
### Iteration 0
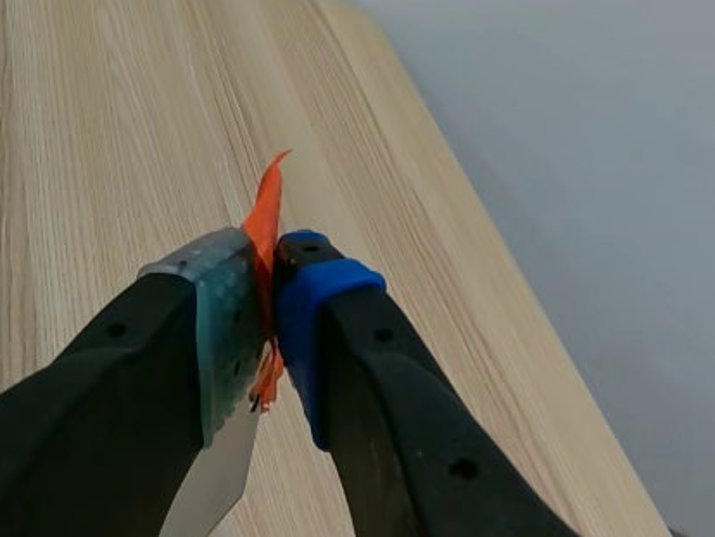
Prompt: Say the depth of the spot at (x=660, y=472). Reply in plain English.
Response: It's 48.1 inches away.


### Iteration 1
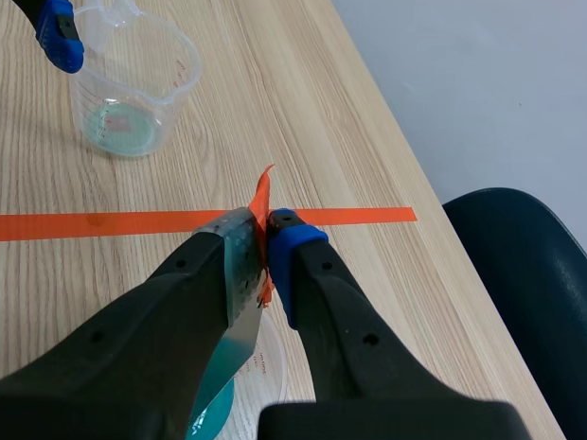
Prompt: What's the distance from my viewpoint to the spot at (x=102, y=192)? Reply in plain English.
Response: Looks like 11.4 inches.


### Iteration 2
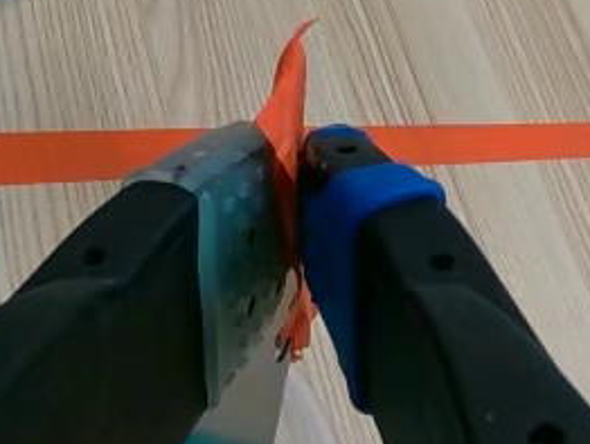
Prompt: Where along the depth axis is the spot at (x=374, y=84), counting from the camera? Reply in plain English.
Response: About 15.1 inches.

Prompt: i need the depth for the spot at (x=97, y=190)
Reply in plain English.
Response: Its depth is about 12.1 inches.

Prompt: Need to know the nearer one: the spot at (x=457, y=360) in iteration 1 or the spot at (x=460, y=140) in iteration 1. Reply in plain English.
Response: The spot at (x=457, y=360) in iteration 1 is closer to the camera.


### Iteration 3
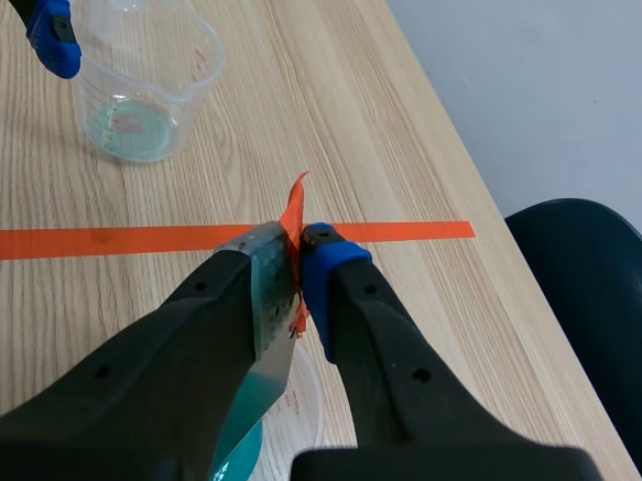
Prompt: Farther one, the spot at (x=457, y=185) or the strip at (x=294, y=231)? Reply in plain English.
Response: The spot at (x=457, y=185) is further.

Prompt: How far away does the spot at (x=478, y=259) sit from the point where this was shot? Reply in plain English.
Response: Roughly 17.1 inches.

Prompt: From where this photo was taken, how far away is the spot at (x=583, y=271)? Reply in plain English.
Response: Depth: 18.3 inches.

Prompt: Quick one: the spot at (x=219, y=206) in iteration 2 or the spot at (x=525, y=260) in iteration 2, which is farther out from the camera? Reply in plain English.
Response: That would be the spot at (x=525, y=260) in iteration 2.

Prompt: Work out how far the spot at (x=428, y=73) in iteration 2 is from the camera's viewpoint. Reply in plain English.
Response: Close to 15.7 inches.


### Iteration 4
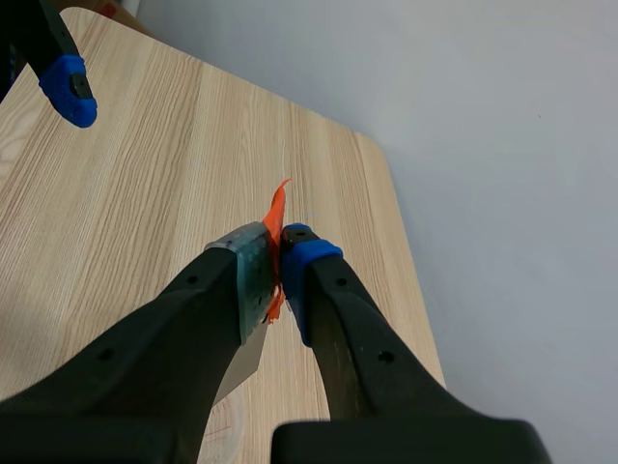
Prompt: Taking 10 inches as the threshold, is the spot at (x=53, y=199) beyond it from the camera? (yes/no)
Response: yes

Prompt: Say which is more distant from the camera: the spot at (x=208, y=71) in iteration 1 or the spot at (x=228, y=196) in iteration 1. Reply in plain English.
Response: That's the spot at (x=208, y=71) in iteration 1.

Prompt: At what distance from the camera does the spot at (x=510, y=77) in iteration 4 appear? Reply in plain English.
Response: Somewhere near 25.1 inches.

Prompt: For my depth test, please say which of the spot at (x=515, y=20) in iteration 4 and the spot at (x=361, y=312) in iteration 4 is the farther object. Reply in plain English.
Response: The spot at (x=515, y=20) in iteration 4.

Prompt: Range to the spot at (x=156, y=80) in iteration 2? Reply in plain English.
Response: I'd say 13.3 inches.

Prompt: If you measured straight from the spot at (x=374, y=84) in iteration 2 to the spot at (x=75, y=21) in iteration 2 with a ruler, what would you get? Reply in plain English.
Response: The distance is about 5.0 inches.

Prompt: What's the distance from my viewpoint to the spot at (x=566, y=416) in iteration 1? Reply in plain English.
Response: Somewhere near 16.2 inches.

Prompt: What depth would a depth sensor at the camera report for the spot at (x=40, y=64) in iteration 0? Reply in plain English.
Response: Estimated at 20.3 inches.

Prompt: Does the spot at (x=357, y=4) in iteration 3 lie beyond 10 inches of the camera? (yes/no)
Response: yes

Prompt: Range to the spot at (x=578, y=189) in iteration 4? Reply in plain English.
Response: 26.6 inches.

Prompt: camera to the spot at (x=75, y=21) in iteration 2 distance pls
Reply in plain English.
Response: 13.2 inches.

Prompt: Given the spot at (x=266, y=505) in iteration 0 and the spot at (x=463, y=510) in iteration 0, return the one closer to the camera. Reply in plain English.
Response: Should be the spot at (x=463, y=510) in iteration 0.

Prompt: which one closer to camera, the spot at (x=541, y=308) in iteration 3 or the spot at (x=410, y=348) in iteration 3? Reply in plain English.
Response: The spot at (x=410, y=348) in iteration 3 is nearer.

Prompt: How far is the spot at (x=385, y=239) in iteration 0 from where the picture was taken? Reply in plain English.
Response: Roughly 21.9 inches.

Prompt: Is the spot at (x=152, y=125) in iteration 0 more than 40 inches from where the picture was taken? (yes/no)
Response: no

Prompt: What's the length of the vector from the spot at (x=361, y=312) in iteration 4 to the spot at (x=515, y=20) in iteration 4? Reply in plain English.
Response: About 27.4 inches apart.

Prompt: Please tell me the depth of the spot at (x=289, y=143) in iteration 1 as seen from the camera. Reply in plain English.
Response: Its depth is about 16.5 inches.

